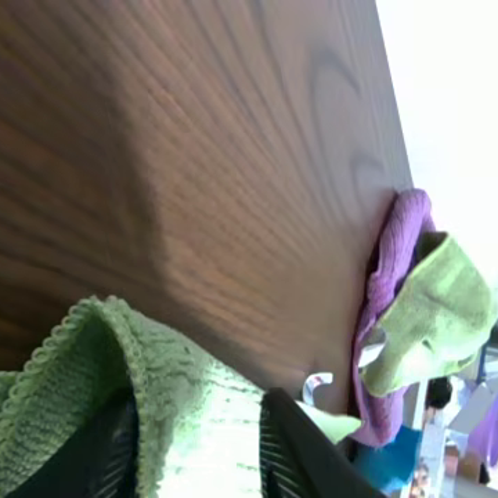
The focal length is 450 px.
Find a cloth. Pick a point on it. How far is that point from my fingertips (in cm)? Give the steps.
Where the fingertips would meet: pixel (192, 408), depth ≈ 9.5 cm
Cloth: pixel (436, 323), depth ≈ 38.3 cm
Ahead = object depth - fingertip depth = 38.3 - 9.5 = 28.8 cm
Right of the fingertips ≈ 20.6 cm
Down from the fingertips ≈ 3.0 cm
Distance = √(ahead² + right² + down²) = √(28.8² + 20.6² + 3.0²) = 35.5 cm
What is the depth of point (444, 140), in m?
0.46
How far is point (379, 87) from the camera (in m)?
0.34
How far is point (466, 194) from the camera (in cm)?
56.4
